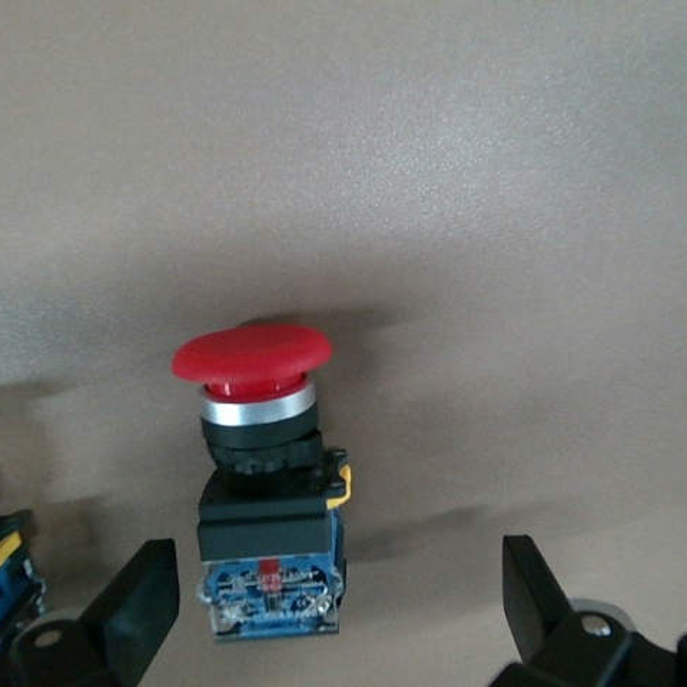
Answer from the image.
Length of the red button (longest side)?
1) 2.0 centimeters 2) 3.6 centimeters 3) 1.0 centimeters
2
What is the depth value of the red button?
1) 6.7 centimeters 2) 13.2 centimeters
2
